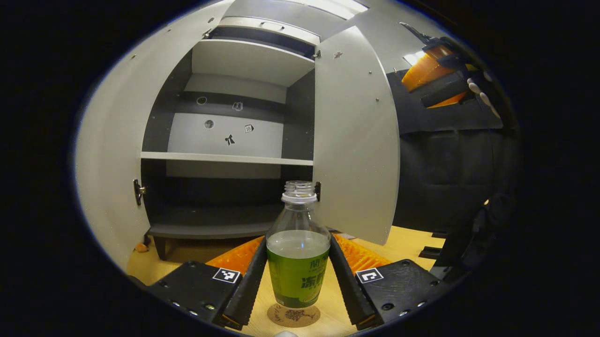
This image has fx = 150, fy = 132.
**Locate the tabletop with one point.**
x=402, y=241

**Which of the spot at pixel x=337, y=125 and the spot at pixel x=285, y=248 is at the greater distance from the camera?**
The spot at pixel x=337, y=125.

